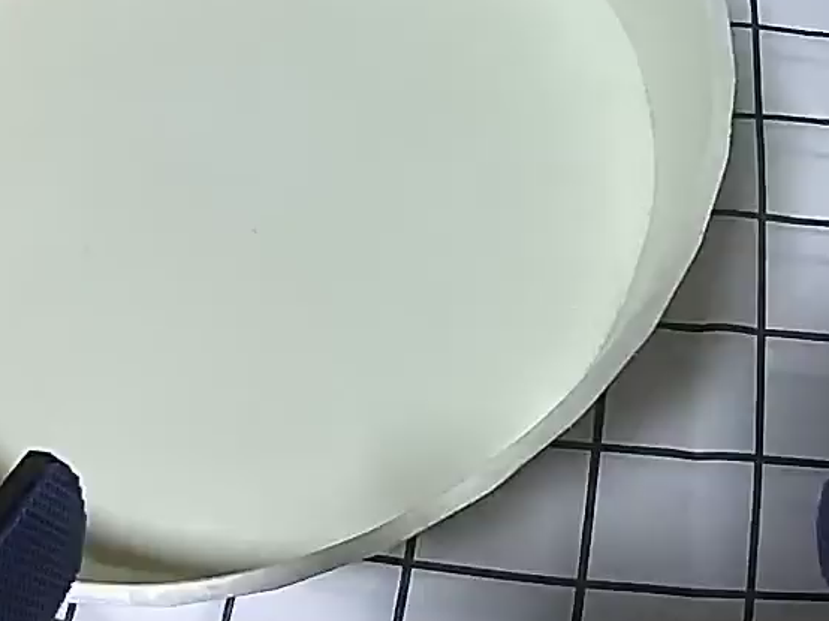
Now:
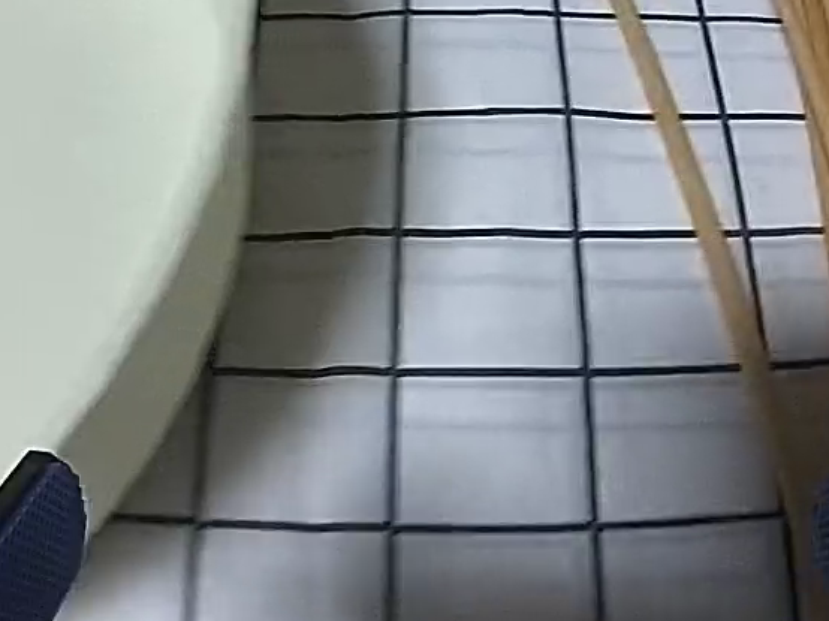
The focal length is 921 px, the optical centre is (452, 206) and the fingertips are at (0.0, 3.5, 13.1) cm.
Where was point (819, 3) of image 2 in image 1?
out of view
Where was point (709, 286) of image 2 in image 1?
out of view
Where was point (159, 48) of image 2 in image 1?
[555, 42]
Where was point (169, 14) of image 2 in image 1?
[566, 11]
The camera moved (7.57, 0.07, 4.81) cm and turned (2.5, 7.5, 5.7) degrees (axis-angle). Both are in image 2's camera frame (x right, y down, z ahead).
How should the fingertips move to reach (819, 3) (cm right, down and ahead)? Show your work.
Same point in image 1: out of view, so can't triangulate
Depth by eye ≈ 28.7 cm
Right of the camera ≈ 12.3 cm
Down from the camera ≈ -6.8 cm
From the fingertips = (right, down, depth) - fingertips = (12.3, -6.8, 28.7) - (0.0, 3.5, 13.1) = (12.3, -10.3, 15.6) cm
Between the fingers? no
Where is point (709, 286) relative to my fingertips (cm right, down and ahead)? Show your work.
Same point in image 1: out of view, so can't triangulate
Depth by eye ≈ 23.8 cm
Right of the camera ≈ 6.9 cm
Down from the camera ≈ 2.1 cm
From the fingertips = (right, down, depth) - fingertips = (6.9, 2.1, 23.8) - (0.0, 3.5, 13.1) = (6.9, -1.4, 10.7) cm
Between the fingers? no
